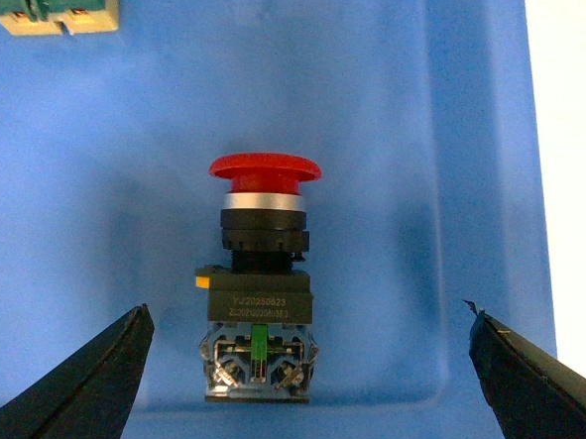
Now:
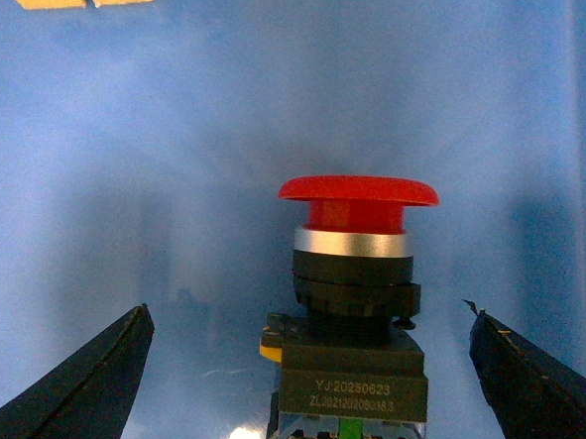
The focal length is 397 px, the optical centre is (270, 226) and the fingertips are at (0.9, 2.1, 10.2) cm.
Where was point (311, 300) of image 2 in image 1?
[231, 243]
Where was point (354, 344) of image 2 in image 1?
[261, 272]
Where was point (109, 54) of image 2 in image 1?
[82, 73]
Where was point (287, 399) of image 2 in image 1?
[212, 312]
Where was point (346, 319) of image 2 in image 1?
[255, 255]
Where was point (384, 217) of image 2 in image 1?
[283, 182]
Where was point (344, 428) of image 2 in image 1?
[255, 331]
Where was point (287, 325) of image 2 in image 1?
[216, 266]
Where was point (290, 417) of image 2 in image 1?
[215, 326]
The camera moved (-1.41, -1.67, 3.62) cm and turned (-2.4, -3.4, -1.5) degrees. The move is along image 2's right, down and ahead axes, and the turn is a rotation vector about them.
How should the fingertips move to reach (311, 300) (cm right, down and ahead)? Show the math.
Same point in image 1: (231, 243)
Lens distortion: small
With the camera's turn undone = (231, 243) rotated by (2.4, 3.4, 1.5) degrees = (254, 226)
Disparity in y = 226 - 300 = -74 px
Pixels from centre = 226 - 226 = 0 px
Depth = (focal length · move down - pixels from centre · move ahead) / disparity = (397 · (-1.67) - 0 · 3.62) / (-74) = (-662.99 - 0) / (-74) = -662.99 / (-74) = 9.0 cm
Right of the camera = (x - centre x) · depth / focal length = (311 - 270) · 9.0 / 397 = 0.9 cm
Down from the camera = (y - centre y) · depth / focal length = (300 - 226) · 9.0 / 397 = 1.7 cm
From the fingertips = (right, down, depth) - fingertips = (0.9, 1.7, 9.0) - (0.9, 2.1, 10.2) = (0.0, -0.4, -1.2) cm
Between the fingers? maybe
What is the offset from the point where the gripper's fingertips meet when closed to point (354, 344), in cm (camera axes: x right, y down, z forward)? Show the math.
Same point in image 1: (261, 272)
Lens distortion: small
With the camera's turn undone = (261, 272) rotated by (2.4, 3.4, 1.5) degrees = (284, 255)
Disparity in y = 255 - 344 = -89 px
Pixels from centre = 255 - 226 = 29 px
Depth = (focal length · move down - pixels from centre · move ahead) / disparity = (397 · (-1.67) - 29 · 3.62) / (-89) = (-662.99 - 104.98) / (-89) = -767.97 / (-89) = 8.6 cm
Right of the camera = (x - centre x) · depth / focal length = (354 - 270) · 8.6 / 397 = 1.8 cm
Down from the camera = (y - centre y) · depth / focal length = (344 - 226) · 8.6 / 397 = 2.6 cm
From the fingertips = (right, down, depth) - fingertips = (1.8, 2.6, 8.6) - (0.9, 2.1, 10.2) = (0.9, 0.5, -1.6) cm
Between the fingers? yes
